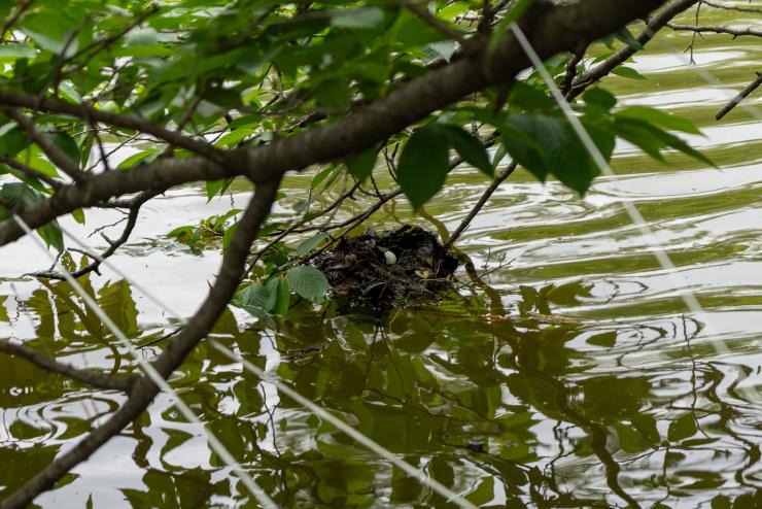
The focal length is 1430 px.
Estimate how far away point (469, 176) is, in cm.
445.3
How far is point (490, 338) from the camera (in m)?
3.177
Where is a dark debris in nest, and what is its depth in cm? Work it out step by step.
Position in the image: (387, 268)
Endpoints: (315, 266), (457, 263)
Span in the image = sqrt((457 - 315)^2 + (266 - 263)^2) = 142 px
Physical span: about 36.1 cm
Distance = focal length * physical span / span in the image = 1430 * 36.1 / 142 = 363.5 cm
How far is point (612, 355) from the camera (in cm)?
303.2
